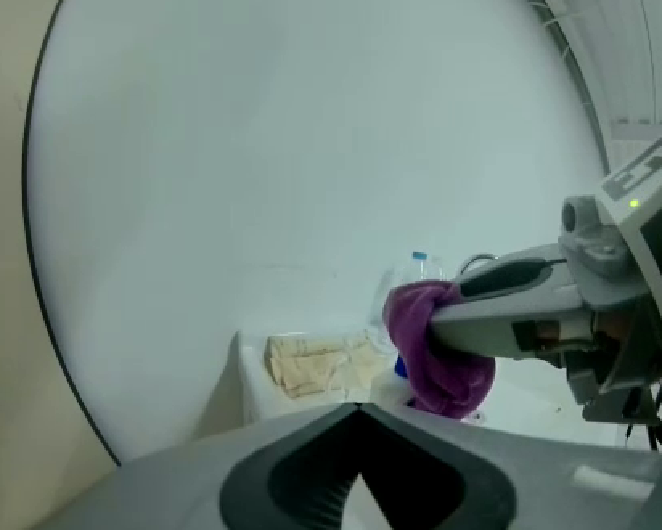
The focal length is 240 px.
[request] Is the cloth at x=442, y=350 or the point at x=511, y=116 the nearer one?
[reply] the cloth at x=442, y=350
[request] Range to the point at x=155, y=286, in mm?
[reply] 345 millimeters
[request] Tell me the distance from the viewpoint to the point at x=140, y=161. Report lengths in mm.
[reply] 310 millimeters
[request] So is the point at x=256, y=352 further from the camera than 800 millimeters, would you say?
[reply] no
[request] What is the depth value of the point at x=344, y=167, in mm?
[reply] 463 millimeters
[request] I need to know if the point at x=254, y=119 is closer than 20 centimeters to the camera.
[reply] no
